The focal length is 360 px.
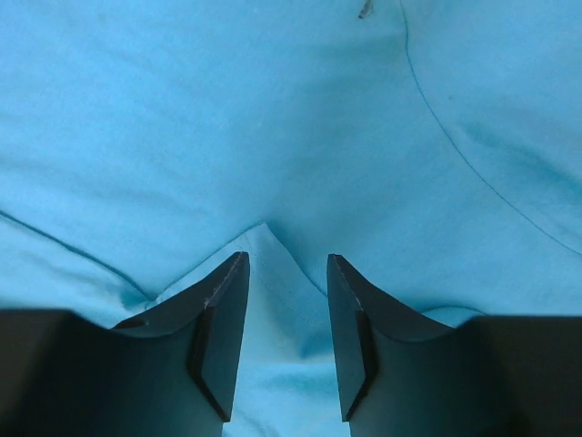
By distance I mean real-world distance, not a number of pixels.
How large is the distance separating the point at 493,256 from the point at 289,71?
0.137m

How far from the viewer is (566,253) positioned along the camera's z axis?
180 mm

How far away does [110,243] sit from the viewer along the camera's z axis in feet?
0.611

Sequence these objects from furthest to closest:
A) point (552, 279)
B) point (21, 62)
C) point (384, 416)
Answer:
point (552, 279) → point (21, 62) → point (384, 416)

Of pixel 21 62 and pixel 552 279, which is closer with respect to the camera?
pixel 21 62

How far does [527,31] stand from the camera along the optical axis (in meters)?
0.152

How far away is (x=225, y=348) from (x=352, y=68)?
0.127 meters

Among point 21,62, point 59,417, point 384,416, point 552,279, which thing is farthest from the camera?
point 552,279

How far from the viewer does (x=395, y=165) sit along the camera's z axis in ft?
0.559

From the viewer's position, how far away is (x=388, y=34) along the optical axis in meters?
0.154

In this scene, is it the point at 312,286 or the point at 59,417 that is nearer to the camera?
the point at 59,417

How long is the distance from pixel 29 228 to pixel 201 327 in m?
0.161

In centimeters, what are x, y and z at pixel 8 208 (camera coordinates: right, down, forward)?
(-14.7, -0.5, 18.2)

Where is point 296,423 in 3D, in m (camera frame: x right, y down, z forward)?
(0.003, 0.125, 0.215)

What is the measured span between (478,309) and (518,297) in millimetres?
21

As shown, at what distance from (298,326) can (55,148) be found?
153 millimetres

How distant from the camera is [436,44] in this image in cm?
15.5

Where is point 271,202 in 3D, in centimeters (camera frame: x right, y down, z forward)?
(-1.0, -0.8, 17.7)

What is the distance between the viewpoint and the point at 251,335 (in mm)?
198

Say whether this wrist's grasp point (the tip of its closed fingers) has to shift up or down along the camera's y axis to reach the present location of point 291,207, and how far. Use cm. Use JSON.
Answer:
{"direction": "up", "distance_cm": 2.3}

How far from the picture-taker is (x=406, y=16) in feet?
0.500

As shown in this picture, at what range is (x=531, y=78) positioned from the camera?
15.8 cm

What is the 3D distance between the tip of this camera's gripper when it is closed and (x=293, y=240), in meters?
0.034

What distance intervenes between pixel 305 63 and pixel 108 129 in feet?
0.322

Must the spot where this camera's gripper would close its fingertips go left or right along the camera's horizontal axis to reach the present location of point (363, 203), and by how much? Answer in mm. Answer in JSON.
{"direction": "right", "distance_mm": 38}

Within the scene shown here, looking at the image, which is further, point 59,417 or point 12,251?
point 12,251

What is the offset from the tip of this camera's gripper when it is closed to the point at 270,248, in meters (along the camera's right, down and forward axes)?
(-0.008, -0.003, 0.034)
